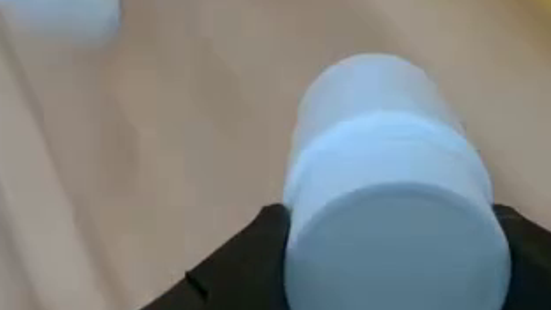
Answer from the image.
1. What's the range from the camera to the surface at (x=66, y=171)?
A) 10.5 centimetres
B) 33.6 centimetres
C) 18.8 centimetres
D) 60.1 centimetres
B) 33.6 centimetres
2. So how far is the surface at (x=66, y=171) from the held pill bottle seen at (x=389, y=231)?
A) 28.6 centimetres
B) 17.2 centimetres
A) 28.6 centimetres
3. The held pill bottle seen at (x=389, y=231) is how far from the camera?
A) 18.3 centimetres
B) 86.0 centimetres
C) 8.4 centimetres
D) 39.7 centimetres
C) 8.4 centimetres
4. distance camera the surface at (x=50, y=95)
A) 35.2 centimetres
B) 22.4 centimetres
A) 35.2 centimetres
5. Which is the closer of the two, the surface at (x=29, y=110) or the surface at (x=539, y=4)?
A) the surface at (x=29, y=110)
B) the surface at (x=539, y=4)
B) the surface at (x=539, y=4)
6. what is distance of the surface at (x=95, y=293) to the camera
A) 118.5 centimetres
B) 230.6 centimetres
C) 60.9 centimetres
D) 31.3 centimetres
D) 31.3 centimetres
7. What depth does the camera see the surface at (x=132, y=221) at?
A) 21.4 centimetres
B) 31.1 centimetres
B) 31.1 centimetres
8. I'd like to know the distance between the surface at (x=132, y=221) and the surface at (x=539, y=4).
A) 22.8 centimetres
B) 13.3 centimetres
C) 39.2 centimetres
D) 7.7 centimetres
A) 22.8 centimetres
